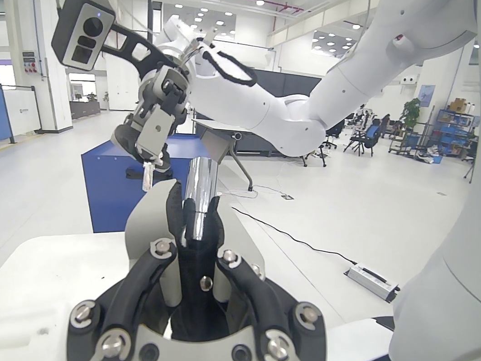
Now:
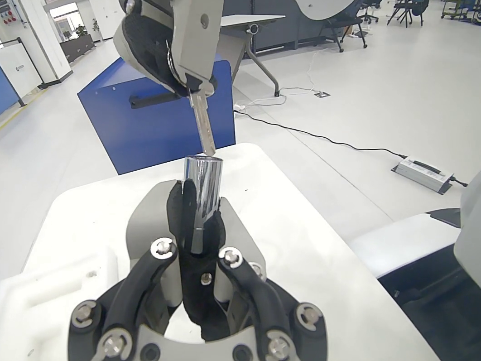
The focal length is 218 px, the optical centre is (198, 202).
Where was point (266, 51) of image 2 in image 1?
[245, 153]
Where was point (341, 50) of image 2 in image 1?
[305, 165]
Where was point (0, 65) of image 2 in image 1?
[6, 103]
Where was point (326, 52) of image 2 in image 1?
[293, 164]
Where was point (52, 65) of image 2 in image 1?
[55, 117]
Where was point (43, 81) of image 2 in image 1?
[41, 128]
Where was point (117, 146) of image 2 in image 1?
[101, 206]
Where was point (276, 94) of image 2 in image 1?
[250, 189]
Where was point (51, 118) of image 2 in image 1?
[37, 161]
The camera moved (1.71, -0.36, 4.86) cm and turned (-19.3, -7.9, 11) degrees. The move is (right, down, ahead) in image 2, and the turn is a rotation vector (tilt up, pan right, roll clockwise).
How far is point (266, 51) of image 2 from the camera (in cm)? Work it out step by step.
Match in image 1: (245, 153)
Lens distortion: small
Without the rotation = (245, 153) rotated by (19.3, 7.9, -11) degrees = (268, 48)
Parallax in y = 48 - 51 = -3 px, too small to triangulate
Estimated depth: about 387.1 cm
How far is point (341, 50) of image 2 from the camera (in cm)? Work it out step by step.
Match in image 1: (305, 165)
Lens distortion: too large to triangulate
Estimated depth: about 327.9 cm
